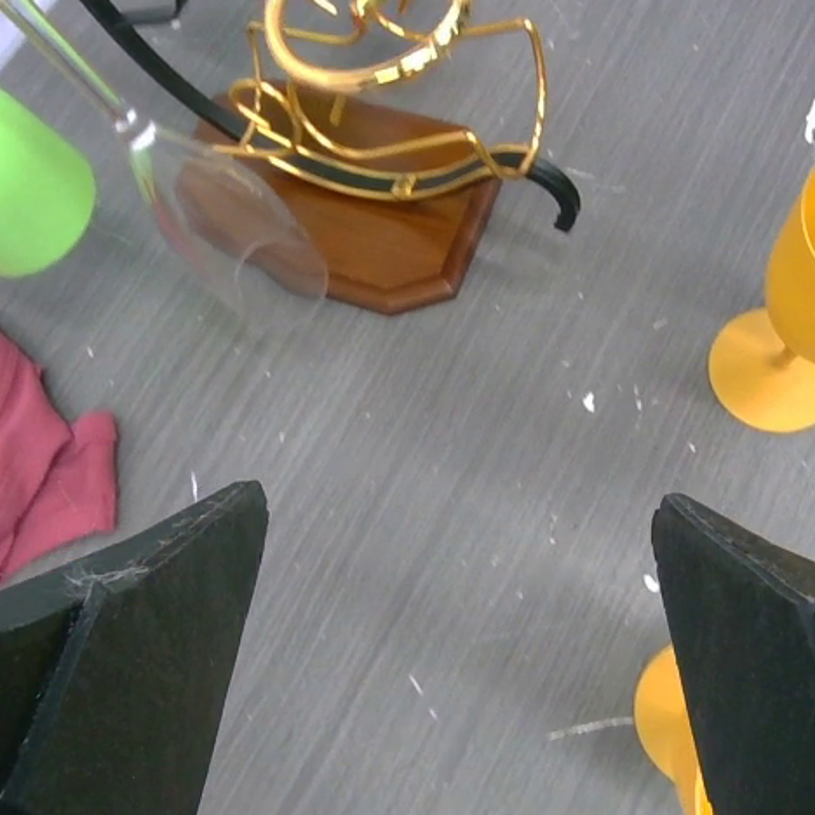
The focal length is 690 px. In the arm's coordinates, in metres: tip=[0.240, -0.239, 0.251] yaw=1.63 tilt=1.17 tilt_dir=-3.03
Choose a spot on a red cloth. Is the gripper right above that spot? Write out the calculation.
Red cloth: at (11, 483)
Where the gripper would land: (515, 573)
Offset right in the image ≈ -0.295 m
Offset up in the image ≈ 0.051 m
Image right, in the arm's axes = (cos(yaw), sin(yaw)) = (cos(1.63), sin(1.63)) = (-0.059, 0.998)
Image up, in the arm's axes = (-sin(yaw), cos(yaw)) = (-0.998, -0.059)
Move = offset right × image right + offset up × image up = -0.295 × (-0.059, 0.998) + 0.051 × (-0.998, -0.059) = (-0.033, -0.297) m
New position = tip + move = (0.240, -0.239) + (-0.033, -0.297) = (0.207, -0.536) m
Length of the move = √((-0.033)² + (-0.297)²) = 0.299 m
Lined up (within 0.02 m)? 0.299 ≥ 0.02, so no
